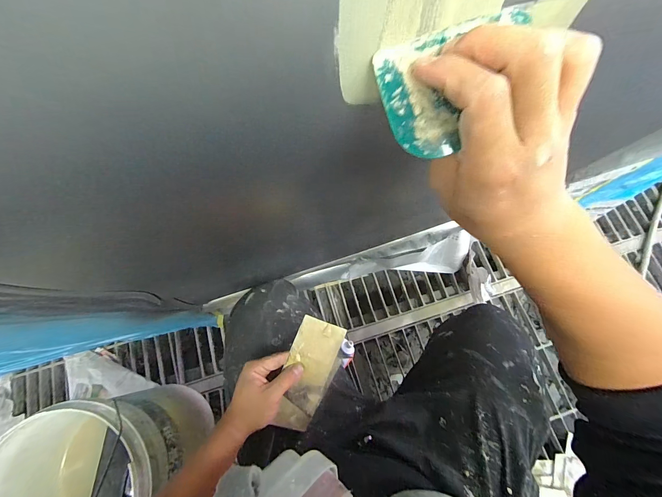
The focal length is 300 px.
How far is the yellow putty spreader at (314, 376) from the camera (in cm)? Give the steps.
Edges: (328, 322), (287, 428)
Real size ≈ 17.8 cm
Size in pixels = √((328 - 287)² + (428 - 322)²) = 114 px
Depth = focal length · real size / size in pixels = 300 · 17.8 / 114 = 46.8 cm
